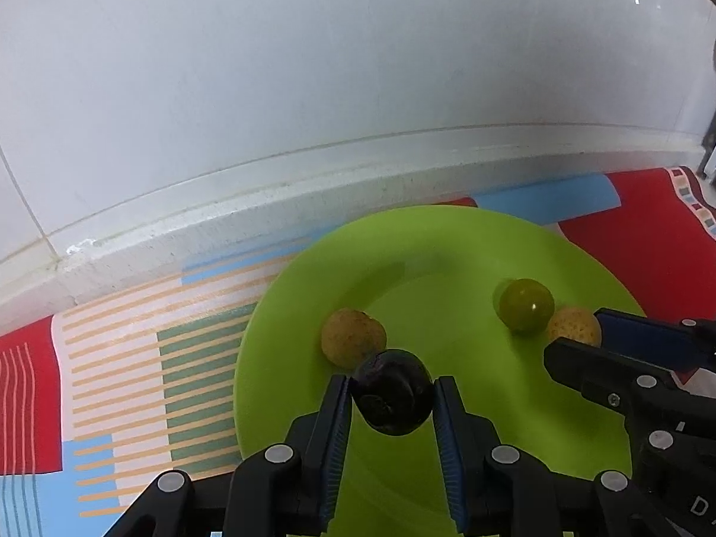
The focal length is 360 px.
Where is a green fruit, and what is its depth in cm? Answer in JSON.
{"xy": [526, 304], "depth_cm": 17.4}
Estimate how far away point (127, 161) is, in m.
0.144
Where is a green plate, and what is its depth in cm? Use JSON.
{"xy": [427, 269], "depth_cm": 20.5}
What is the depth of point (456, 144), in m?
0.223
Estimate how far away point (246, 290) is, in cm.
19.0
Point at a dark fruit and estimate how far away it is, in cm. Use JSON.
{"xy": [390, 384], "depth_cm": 10.6}
